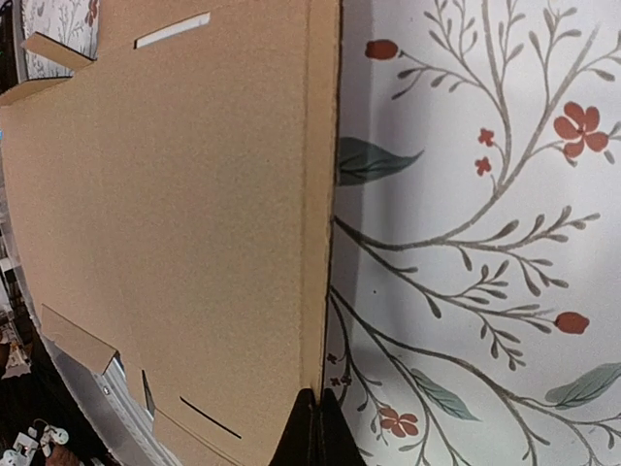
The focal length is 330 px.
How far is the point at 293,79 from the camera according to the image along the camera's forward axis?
83 millimetres

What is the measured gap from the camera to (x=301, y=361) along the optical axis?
0.360 feet

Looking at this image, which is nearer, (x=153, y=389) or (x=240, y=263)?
(x=240, y=263)

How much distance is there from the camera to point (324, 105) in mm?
81

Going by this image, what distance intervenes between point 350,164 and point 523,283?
0.175 ft

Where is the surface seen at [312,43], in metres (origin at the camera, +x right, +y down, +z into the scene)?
(0.000, -0.049, 0.078)

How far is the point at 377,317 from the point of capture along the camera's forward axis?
0.303 feet

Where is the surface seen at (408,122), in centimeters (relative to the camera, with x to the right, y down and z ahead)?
(2.3, -2.6, 7.3)

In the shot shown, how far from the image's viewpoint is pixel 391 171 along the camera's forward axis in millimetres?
79

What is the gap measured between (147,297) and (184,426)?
102 millimetres

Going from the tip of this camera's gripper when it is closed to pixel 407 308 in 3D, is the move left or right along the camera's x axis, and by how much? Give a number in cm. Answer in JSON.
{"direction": "right", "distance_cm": 2.5}

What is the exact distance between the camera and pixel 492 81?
0.061m

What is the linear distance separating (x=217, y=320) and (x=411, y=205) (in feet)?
0.291

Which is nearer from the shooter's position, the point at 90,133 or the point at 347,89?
the point at 347,89

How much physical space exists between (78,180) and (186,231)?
0.345ft

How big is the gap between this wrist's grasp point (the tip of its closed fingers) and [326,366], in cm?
1.7

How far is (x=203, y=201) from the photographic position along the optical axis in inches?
4.39

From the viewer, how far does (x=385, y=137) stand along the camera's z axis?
7.7 cm

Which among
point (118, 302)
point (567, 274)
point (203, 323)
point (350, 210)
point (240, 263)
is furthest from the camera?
point (118, 302)

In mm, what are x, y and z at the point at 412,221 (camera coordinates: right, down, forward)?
(25, -2, 80)

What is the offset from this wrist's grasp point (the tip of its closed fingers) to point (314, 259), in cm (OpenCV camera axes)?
(0.0, -4.5, 0.1)

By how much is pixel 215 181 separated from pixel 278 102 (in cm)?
3.5

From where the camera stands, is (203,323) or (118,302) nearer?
(203,323)

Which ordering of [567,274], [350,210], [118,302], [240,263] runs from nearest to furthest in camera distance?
[567,274] < [350,210] < [240,263] < [118,302]

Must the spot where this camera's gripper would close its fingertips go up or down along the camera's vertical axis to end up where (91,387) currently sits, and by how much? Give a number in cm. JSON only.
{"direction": "down", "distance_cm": 15.5}

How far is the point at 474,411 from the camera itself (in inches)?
3.29

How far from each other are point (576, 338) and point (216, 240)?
116mm
